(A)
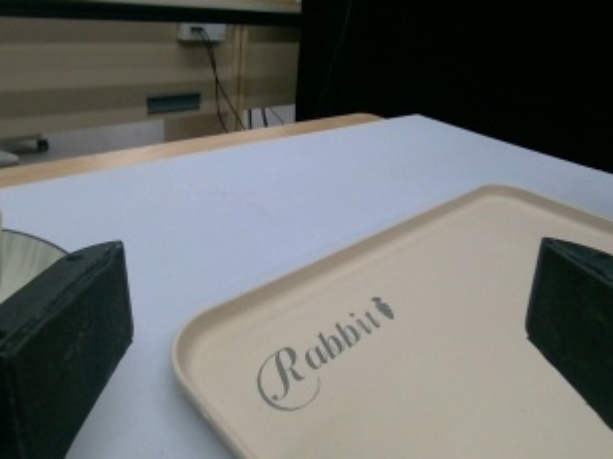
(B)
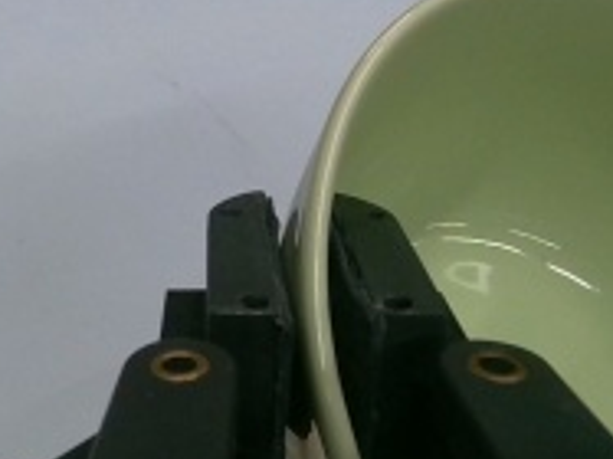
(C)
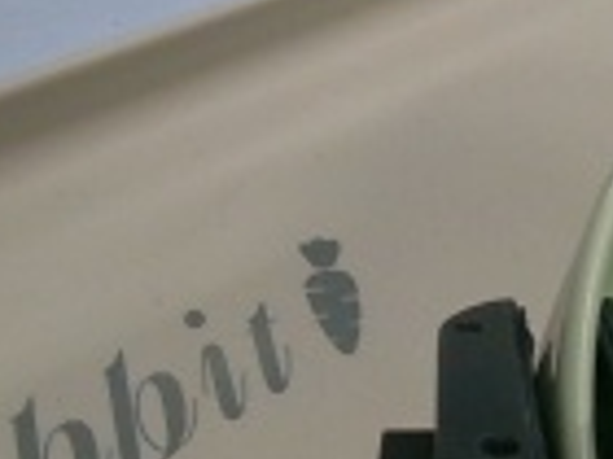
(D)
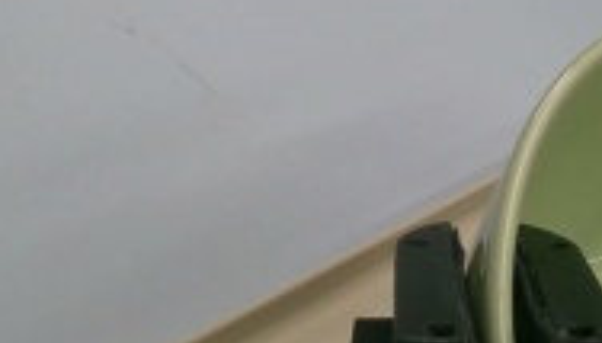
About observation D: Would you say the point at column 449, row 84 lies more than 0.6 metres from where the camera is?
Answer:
No.
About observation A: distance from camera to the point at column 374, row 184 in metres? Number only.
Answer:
0.429
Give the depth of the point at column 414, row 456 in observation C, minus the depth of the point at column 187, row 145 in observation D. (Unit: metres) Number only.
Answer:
-0.167
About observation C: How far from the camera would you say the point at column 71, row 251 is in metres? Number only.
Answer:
0.146
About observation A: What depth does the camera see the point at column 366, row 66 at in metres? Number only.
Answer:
1.094
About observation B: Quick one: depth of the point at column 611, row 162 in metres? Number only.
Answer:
0.155
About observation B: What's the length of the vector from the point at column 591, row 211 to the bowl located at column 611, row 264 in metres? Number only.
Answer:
0.012
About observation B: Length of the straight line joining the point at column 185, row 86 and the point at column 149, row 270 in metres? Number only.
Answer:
0.098
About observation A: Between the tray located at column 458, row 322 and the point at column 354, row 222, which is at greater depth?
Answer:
point at column 354, row 222
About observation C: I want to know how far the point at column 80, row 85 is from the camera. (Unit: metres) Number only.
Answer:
0.152
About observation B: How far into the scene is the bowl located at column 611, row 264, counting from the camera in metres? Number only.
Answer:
0.162
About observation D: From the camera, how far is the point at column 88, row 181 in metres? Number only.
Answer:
0.238
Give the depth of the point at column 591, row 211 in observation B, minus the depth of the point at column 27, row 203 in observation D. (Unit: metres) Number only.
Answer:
-0.067
